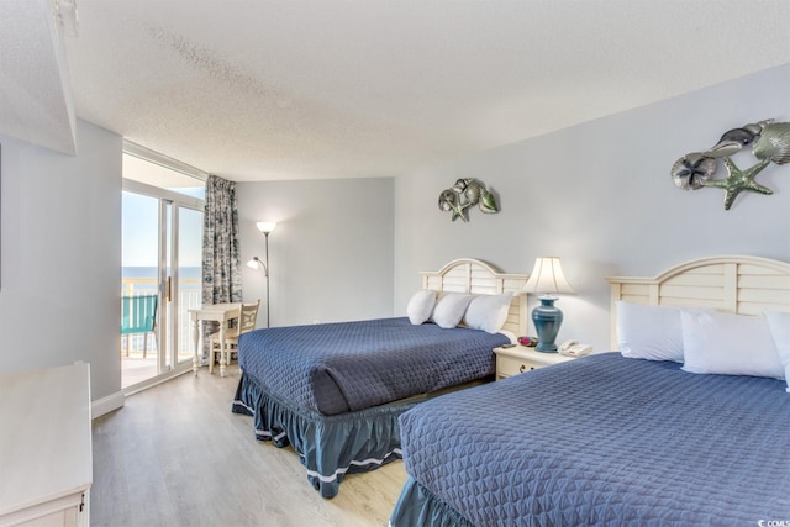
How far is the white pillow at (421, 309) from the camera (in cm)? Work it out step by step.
Edges: (421, 290), (421, 324)
Physical span: about 33.9 cm
Apparent span = 324 - 290 = 34 px
Focal length: about 370 px
Depth = focal length * physical span / apparent span = 370 * 33.9 / 34 = 368.9 cm
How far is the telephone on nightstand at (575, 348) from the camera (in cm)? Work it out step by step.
Edges: (559, 345), (591, 352)
Physical span: about 24.1 cm
Apparent span = sqrt((591 - 559)^2 + (352 - 345)^2) = 33 px
Depth = focal length * physical span / apparent span = 370 * 24.1 / 33 = 270.2 cm
